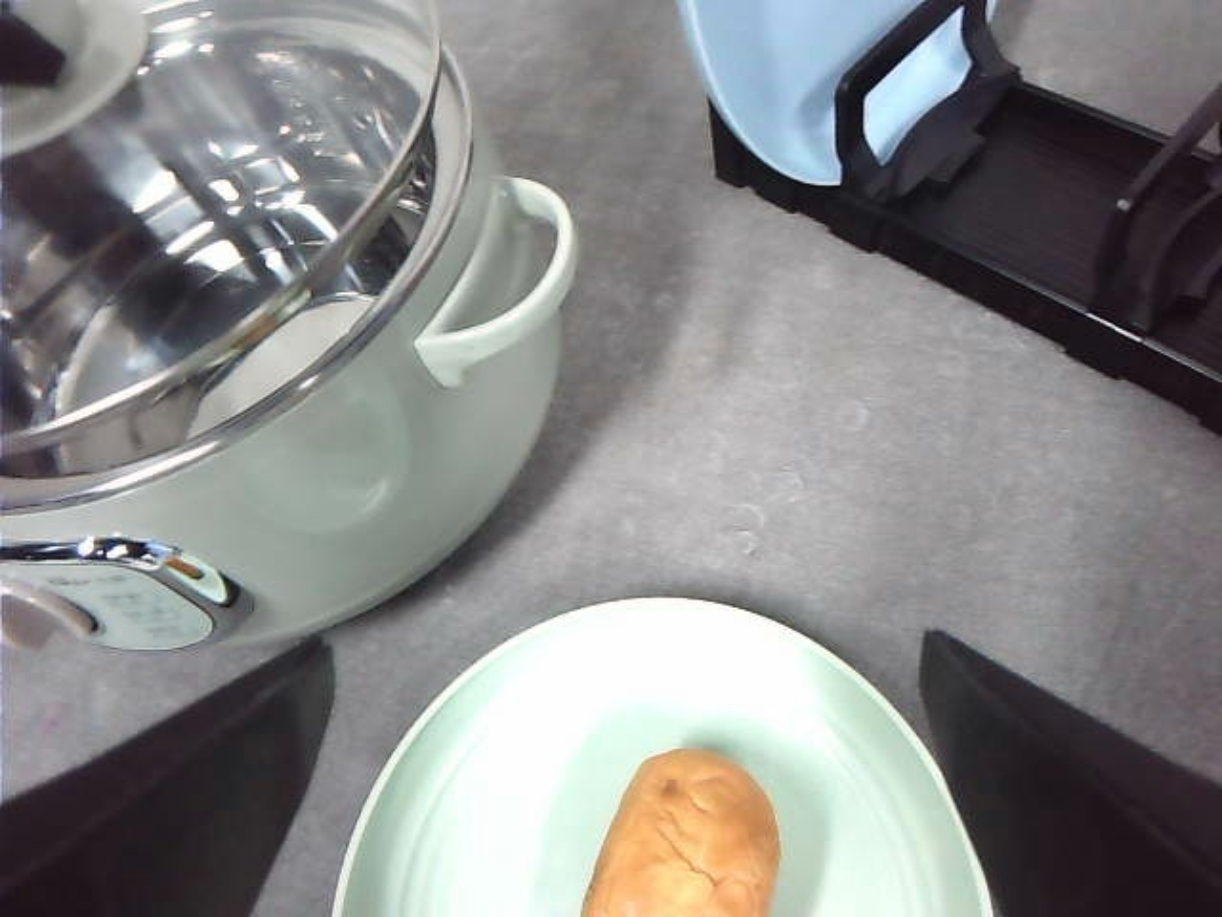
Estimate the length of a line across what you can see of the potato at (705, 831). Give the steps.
True span ≈ 5.0 cm
Opposite edges: (608, 831), (778, 831)
Span in pixels = 778 − 608 = 170 px
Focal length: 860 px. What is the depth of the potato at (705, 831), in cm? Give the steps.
Distance from the camera = focal length × true span / span in pixels = 860 × 5.0 / 170 = 25.3 cm
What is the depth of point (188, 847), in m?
0.08
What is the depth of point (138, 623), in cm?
28.6
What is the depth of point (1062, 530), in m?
0.33
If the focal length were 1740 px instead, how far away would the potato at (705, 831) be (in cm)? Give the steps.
Distance from the camera = focal length × true span / span in pixels = 1740 × 5.0 / 170 = 51.2 cm
